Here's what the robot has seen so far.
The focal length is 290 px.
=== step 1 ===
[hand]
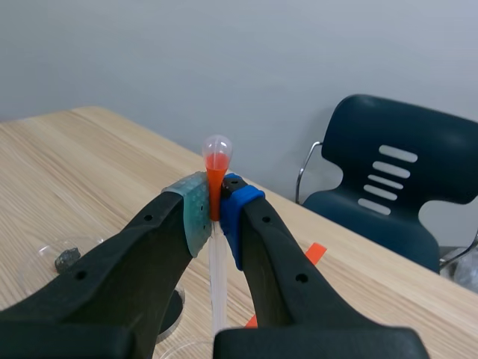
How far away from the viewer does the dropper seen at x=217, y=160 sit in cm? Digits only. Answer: 11.4
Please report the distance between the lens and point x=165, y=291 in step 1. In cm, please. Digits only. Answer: 9.1
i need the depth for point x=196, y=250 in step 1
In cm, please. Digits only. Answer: 11.2
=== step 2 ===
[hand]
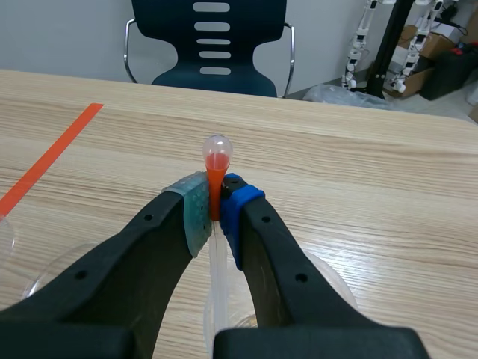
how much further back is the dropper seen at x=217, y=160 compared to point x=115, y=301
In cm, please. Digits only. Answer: 4.8
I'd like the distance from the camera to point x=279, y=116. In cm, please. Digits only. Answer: 39.1
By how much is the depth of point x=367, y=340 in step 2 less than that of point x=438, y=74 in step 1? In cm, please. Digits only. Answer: 77.4
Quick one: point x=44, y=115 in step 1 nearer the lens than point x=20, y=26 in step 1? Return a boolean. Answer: True
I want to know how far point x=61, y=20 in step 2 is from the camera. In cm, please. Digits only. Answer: 84.1
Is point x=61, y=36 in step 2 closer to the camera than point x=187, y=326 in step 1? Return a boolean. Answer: False
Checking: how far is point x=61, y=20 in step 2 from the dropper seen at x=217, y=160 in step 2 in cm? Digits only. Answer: 100.3
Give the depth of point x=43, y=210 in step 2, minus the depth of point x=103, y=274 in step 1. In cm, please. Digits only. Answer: 22.8
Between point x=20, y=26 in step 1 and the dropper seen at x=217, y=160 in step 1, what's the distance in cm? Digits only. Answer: 115.1
